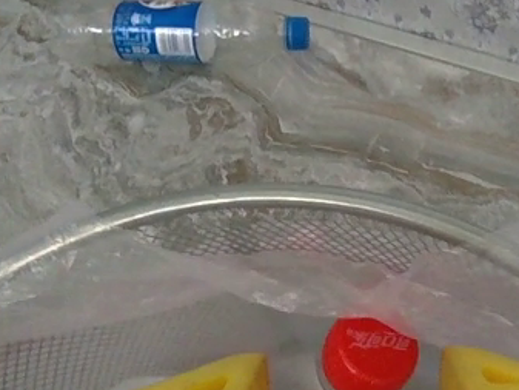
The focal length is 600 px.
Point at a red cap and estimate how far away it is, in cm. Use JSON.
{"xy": [368, 359], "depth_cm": 19.1}
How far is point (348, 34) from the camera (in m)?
0.593
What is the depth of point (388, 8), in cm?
59.1
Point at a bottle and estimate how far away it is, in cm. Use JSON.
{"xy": [170, 31], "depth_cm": 52.6}
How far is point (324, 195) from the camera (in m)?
0.182
